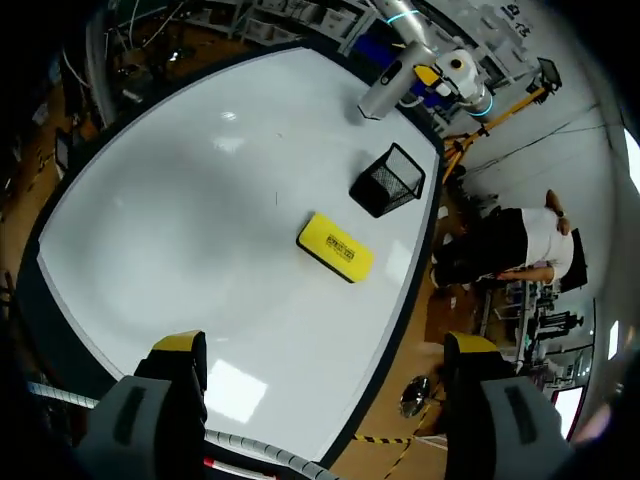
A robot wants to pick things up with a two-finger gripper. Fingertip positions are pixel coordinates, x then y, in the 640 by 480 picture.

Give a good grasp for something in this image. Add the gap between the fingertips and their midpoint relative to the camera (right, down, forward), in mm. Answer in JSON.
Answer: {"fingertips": [[300, 263], [340, 226]], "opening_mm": 87, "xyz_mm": [-4, -1, 298]}

